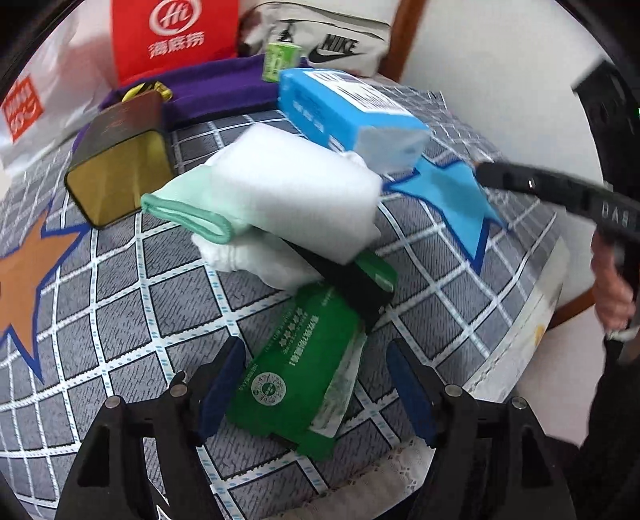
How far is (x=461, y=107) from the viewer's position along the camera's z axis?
0.45m

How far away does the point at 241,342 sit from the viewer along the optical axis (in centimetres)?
10.4

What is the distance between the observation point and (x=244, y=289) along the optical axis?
5.23 inches

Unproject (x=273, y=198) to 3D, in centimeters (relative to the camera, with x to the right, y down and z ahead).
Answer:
(-1.9, -3.5, 10.2)

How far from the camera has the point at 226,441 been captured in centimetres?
9.1

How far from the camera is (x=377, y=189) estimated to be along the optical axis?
123mm

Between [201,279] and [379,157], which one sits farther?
[379,157]

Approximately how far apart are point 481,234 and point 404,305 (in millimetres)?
123

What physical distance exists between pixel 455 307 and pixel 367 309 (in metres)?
0.07

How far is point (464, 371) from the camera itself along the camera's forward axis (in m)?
0.13

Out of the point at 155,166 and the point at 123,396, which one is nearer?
the point at 123,396

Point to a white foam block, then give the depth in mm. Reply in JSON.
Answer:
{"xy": [288, 196], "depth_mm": 102}

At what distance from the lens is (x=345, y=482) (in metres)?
0.09

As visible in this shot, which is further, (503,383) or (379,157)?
(379,157)

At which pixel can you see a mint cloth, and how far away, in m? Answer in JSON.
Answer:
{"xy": [180, 204], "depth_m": 0.112}

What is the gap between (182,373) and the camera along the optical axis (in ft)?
0.32

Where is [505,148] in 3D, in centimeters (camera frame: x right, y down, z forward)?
(46.1, -31.7, 40.2)

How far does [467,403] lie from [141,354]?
0.488 feet

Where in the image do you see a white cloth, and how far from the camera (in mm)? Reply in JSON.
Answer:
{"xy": [256, 257], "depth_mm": 123}

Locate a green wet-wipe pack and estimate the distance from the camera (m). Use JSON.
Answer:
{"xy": [296, 381], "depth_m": 0.111}

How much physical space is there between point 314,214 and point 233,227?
40 mm
